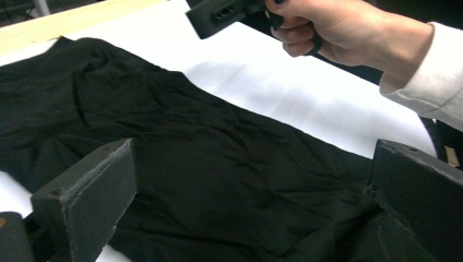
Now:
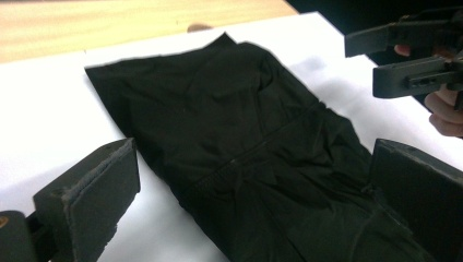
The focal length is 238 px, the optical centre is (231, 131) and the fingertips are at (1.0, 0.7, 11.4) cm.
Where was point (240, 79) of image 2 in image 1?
[72, 67]
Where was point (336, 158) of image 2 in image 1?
[167, 104]
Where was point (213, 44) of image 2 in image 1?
[53, 47]
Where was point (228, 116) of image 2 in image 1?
[54, 98]
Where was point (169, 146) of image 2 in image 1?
out of view
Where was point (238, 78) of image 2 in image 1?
[70, 67]
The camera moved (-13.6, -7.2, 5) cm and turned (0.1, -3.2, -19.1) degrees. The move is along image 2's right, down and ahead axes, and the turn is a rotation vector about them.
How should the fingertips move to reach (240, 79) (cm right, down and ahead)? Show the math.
Same point in image 1: (72, 67)
Lens distortion: small
Without the rotation = (72, 67) rotated by (-0.1, 3.2, 19.1) degrees = (119, 25)
Shift in x = 119 - 240 = -121 px
Pixels from centre = 119 - 231 = -112 px
Depth = (focal length * move right - pixels from centre * move ahead) / shift = (238 * (-13.6) - (-112) * 5) / (-121) = (-3236.8 - (-560)) / (-121) = -2676.8 / (-121) = 22.1 cm
Right of the camera = (x - centre x) * depth / focal length = (240 - 231) * 22.1 / 238 = 0.8 cm
Down from the camera = (y - centre y) * depth / focal length = (79 - 131) * 22.1 / 238 = -4.8 cm
From the fingertips = (right, down, depth) - fingertips = (0.8, -4.8, 22.1) - (1.0, 0.7, 11.4) = (-0.2, -5.5, 10.7) cm
Between the fingers? no
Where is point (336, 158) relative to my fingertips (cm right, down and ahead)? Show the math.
Same point in image 1: (167, 104)
Lens distortion: small
Without the rotation = (167, 104) rotated by (-0.1, 3.2, 19.1) degrees = (193, 88)
Shift in x = 193 - 336 = -143 px
Pixels from centre = 193 - 231 = -38 px
Depth = (focal length * move right - pixels from centre * move ahead) / shift = (238 * (-13.6) - (-38) * 5) / (-143) = (-3236.8 - (-190)) / (-143) = -3046.8 / (-143) = 21.3 cm
Right of the camera = (x - centre x) * depth / focal length = (336 - 231) * 21.3 / 238 = 9.4 cm
Down from the camera = (y - centre y) * depth / focal length = (158 - 131) * 21.3 / 238 = 2.4 cm
From the fingertips = (right, down, depth) - fingertips = (9.4, 2.4, 21.3) - (1.0, 0.7, 11.4) = (8.4, 1.7, 9.9) cm
Between the fingers? no
